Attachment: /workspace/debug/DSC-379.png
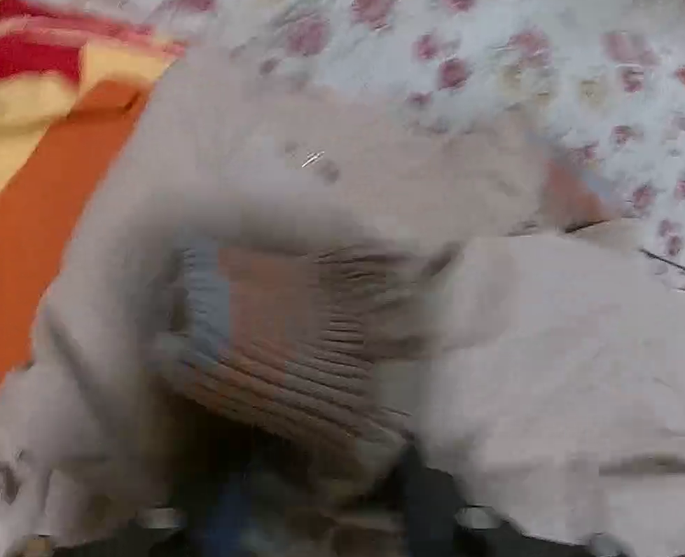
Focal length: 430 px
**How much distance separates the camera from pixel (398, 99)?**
271 mm

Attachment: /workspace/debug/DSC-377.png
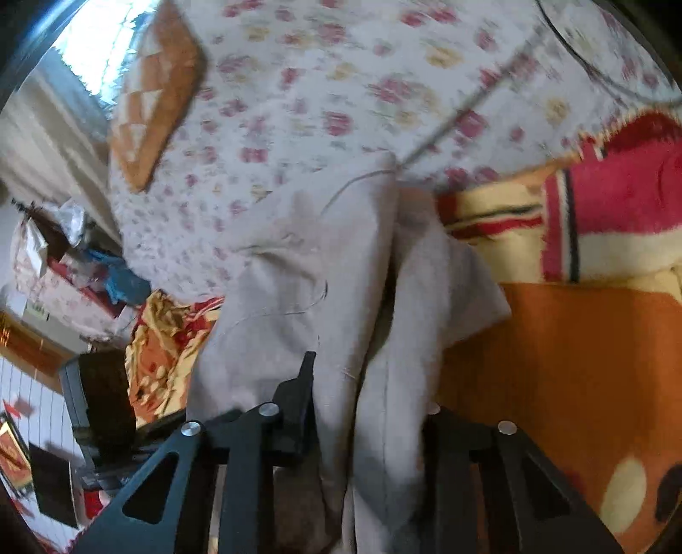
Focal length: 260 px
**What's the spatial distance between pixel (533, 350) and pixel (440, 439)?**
88 mm

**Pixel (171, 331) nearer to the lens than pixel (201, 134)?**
nope

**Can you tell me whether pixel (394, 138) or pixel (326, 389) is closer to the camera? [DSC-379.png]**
pixel (326, 389)

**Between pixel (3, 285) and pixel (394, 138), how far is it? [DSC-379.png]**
216 mm

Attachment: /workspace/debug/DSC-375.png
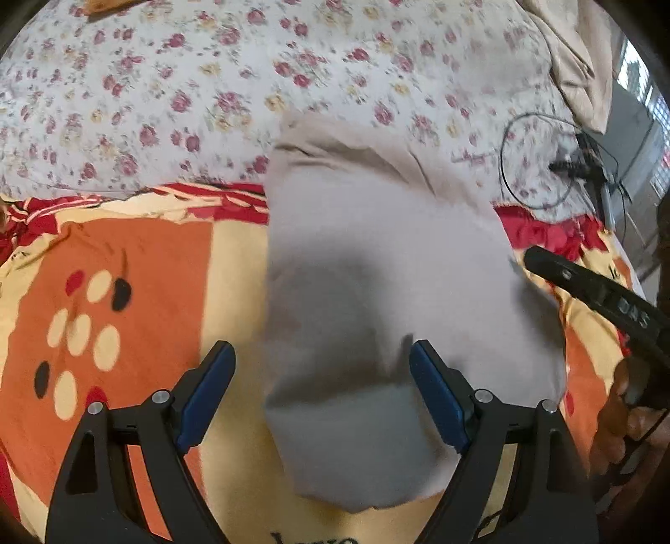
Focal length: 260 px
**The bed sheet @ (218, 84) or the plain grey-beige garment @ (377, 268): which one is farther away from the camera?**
the bed sheet

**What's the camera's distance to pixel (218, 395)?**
88 mm

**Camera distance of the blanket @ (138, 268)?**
197 mm

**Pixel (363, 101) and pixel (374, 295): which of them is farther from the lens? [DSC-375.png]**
pixel (363, 101)

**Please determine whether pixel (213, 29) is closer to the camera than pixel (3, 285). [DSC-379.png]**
nope

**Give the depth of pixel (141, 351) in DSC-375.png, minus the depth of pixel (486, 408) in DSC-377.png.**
36 mm

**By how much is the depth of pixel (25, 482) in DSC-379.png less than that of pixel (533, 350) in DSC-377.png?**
27 mm

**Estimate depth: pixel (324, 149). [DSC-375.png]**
206 mm

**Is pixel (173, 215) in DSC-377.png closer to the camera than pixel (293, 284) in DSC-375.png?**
nope

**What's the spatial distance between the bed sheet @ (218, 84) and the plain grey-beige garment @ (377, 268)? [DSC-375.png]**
294 mm

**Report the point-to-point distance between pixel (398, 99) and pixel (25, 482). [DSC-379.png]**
284 mm

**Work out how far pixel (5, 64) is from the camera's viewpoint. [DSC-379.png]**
188 mm

